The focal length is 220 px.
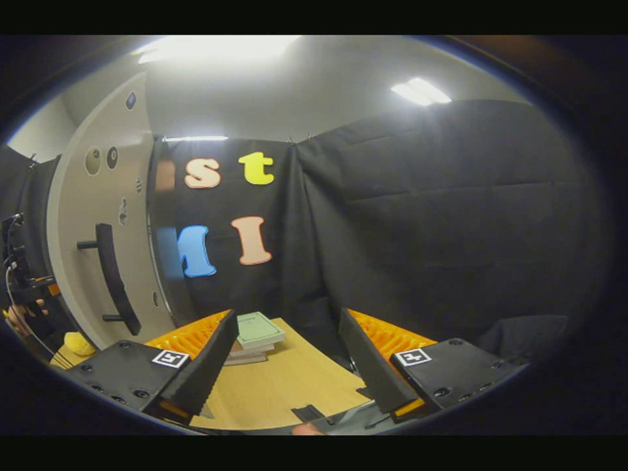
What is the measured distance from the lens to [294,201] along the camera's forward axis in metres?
1.19

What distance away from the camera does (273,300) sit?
1.13 meters

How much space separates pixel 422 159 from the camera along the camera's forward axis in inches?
28.31

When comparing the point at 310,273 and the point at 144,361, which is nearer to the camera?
the point at 144,361

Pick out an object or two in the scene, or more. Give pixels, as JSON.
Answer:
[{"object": "wooden table", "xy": [286, 389]}]

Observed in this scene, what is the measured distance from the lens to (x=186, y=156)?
0.93 metres

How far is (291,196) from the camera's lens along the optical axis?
3.905ft

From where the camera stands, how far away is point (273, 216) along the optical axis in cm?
114.8

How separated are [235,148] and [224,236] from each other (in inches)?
23.55

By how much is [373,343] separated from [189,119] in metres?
1.55

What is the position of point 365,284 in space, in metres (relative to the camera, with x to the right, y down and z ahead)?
(0.250, 0.256, 0.976)

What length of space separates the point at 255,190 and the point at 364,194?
22.69 inches

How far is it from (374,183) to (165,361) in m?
0.95

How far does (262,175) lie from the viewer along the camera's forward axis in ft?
3.79

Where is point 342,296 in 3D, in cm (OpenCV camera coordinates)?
(15.7, 35.1, 107.8)

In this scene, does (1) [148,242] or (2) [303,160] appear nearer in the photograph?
(1) [148,242]

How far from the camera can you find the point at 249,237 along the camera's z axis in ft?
3.54

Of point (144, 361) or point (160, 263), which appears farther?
point (160, 263)
